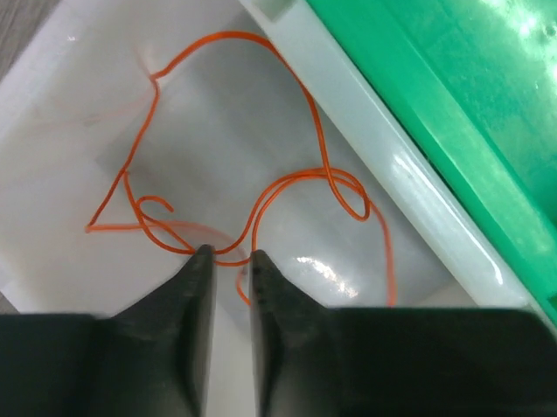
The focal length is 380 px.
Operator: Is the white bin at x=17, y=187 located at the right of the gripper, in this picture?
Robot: Nope.
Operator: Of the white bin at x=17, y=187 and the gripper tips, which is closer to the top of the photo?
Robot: The white bin at x=17, y=187.
